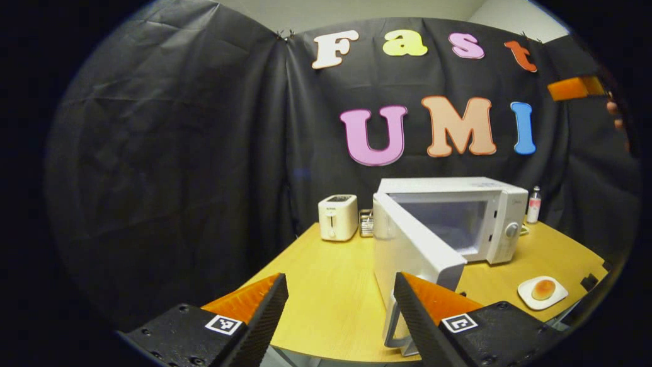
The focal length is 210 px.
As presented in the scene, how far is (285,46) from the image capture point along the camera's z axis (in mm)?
958

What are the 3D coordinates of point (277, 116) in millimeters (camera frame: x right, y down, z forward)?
(-239, -369, 912)

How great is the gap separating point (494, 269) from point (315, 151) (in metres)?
0.906

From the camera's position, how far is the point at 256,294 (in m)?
0.108

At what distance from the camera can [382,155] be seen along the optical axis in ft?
2.801

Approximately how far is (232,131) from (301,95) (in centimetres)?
45.4

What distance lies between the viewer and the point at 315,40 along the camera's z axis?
35.82 inches

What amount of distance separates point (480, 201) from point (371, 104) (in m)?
0.662

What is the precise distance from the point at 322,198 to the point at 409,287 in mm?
868

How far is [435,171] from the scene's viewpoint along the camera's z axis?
2.536 ft

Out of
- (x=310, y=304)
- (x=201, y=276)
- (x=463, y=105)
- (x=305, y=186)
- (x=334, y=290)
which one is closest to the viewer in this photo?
(x=310, y=304)

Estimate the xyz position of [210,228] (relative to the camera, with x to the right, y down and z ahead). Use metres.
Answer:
(-0.393, 0.169, 0.587)

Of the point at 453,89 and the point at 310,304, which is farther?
the point at 453,89

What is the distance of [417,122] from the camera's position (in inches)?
30.37

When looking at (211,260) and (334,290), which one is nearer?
(334,290)

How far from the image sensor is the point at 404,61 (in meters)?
0.756

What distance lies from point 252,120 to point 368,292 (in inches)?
32.09

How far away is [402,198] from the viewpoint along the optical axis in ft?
1.535

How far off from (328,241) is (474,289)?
0.545 meters

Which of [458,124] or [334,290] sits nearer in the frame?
[334,290]

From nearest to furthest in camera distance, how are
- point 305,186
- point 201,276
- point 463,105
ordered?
point 201,276 → point 463,105 → point 305,186

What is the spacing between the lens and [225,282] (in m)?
0.593

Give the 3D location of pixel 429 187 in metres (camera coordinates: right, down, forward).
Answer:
(0.276, 0.012, 0.489)
